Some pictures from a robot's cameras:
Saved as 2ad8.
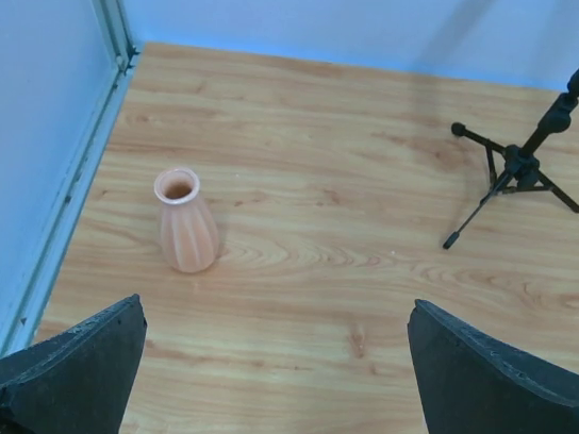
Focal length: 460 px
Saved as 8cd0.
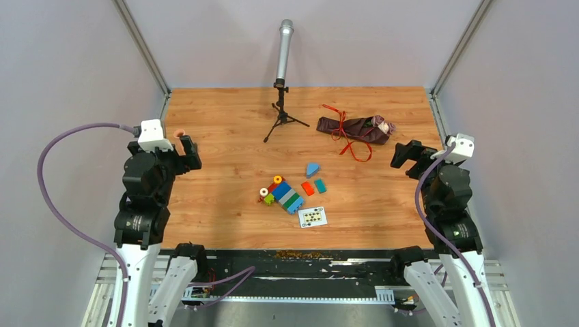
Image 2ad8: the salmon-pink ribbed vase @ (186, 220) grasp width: 5.0 cm.
